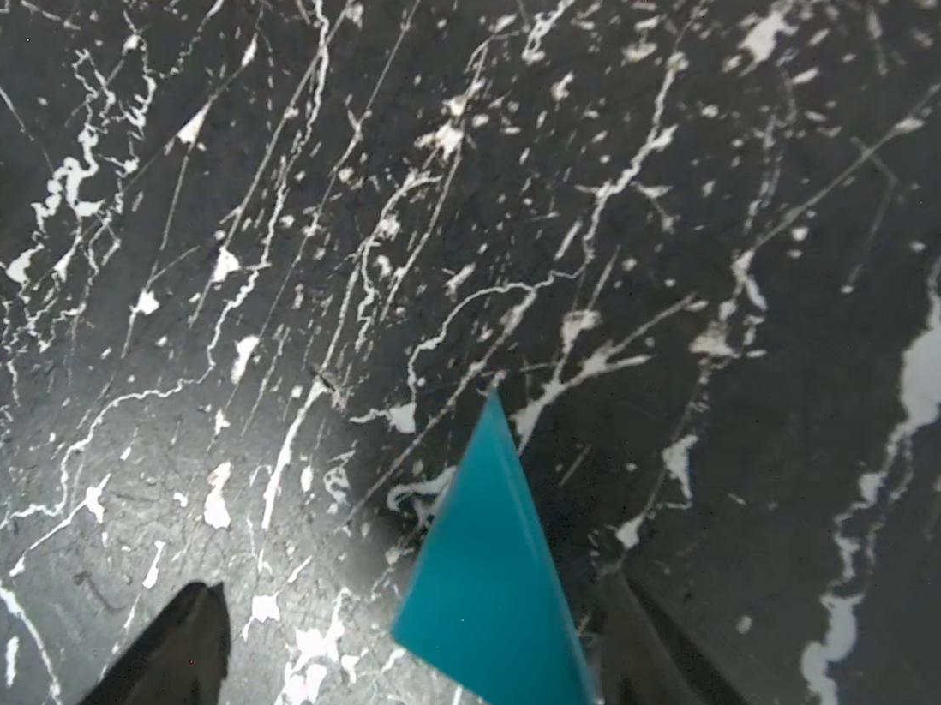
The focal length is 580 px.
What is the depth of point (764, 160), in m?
0.120
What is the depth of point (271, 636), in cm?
13.2
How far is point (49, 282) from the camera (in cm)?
14.5
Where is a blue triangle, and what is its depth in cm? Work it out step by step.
Position in the image: (484, 620)
Endpoints: (392, 633), (558, 579)
Apparent size = sqrt((558 - 392)^2 + (633 - 579)^2) = 175 px
Physical size: about 3.0 cm
Depth = focal length * physical size / apparent size = 580 * 3.0 / 175 = 9.9 cm
